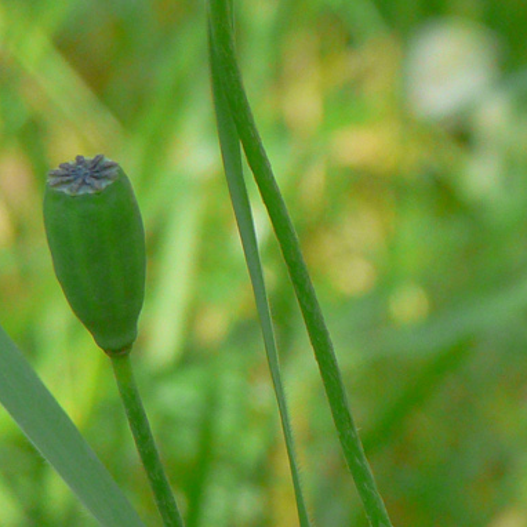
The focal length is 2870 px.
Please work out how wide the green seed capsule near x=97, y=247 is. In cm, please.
approx. 0.9 centimetres

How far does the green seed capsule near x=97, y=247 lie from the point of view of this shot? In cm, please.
approx. 26.2 centimetres

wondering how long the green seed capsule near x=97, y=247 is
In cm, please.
approx. 1.8 centimetres

